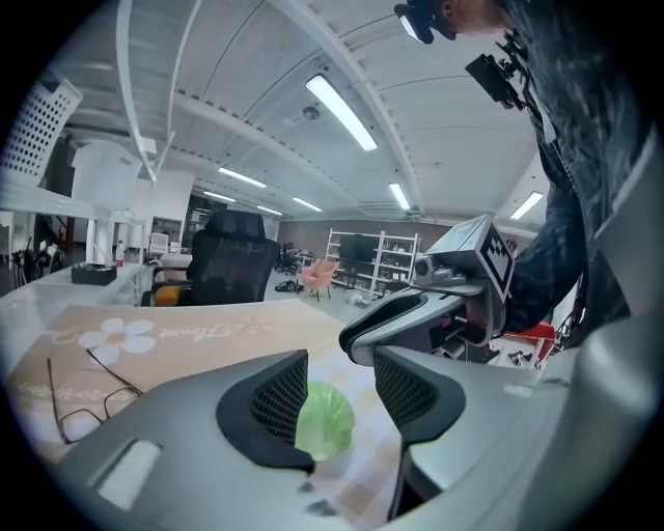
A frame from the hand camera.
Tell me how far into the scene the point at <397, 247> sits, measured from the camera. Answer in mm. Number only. 4313
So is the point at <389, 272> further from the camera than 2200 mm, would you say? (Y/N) Y
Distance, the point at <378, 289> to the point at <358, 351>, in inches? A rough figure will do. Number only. 178
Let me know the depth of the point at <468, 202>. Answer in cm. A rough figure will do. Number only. 289
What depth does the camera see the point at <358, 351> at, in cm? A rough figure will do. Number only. 11
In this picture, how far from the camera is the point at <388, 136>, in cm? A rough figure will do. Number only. 168
